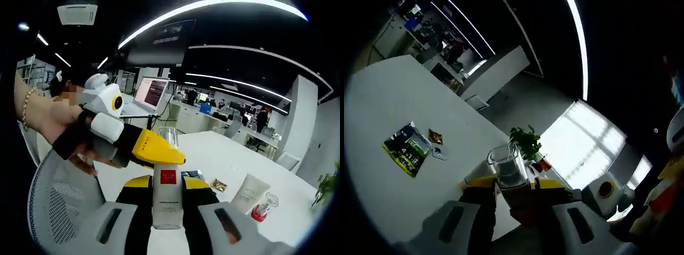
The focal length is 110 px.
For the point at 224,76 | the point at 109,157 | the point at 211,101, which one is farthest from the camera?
the point at 211,101

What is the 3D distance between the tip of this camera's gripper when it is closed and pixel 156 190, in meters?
0.041

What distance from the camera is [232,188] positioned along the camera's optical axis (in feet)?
1.191

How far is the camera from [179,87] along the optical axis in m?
5.589

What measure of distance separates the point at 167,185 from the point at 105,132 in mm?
77

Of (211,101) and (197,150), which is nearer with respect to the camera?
(197,150)

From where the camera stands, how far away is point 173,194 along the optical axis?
0.300ft

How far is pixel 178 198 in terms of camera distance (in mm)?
88

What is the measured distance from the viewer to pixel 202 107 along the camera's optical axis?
9.524ft

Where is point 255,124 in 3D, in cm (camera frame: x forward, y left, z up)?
(305.4, -302.8, 12.2)

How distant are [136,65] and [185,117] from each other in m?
2.440

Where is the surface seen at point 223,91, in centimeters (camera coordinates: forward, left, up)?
(523.3, -292.5, 193.3)

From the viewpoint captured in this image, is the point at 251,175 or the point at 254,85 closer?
the point at 251,175

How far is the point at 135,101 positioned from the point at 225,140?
903 millimetres

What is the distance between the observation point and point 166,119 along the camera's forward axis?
3.968m

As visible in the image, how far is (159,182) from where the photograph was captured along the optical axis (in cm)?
10.0

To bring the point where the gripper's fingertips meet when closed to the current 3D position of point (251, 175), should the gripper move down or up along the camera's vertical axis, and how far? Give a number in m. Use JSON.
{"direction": "down", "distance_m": 0.032}

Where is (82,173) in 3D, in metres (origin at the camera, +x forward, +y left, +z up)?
(0.266, 0.279, -0.148)

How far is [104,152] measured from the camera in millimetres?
104

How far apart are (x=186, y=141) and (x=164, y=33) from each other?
76.9cm

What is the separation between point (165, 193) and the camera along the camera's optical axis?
9.1 cm

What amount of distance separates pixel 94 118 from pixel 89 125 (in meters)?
0.014

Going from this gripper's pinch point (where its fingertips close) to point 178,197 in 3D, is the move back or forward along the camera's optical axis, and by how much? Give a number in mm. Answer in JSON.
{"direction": "back", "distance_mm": 38}

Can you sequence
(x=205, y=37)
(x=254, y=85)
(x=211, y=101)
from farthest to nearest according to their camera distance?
(x=211, y=101), (x=254, y=85), (x=205, y=37)

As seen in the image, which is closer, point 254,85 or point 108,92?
point 108,92

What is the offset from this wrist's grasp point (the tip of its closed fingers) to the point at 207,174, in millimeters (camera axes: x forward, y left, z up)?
(310, -159, -149)

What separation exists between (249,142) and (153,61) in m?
3.660
